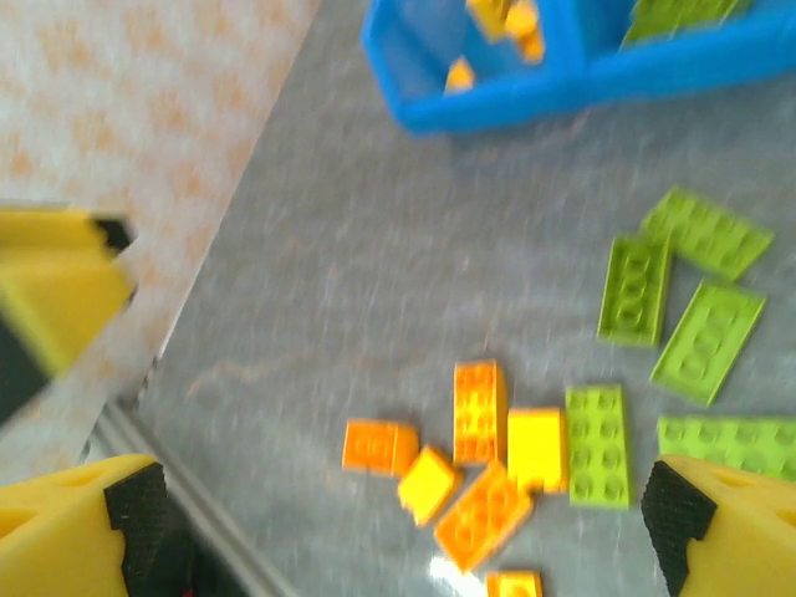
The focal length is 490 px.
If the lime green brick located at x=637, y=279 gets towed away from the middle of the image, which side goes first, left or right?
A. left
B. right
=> B
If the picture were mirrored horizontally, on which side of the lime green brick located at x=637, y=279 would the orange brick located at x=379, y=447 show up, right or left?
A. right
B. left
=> A
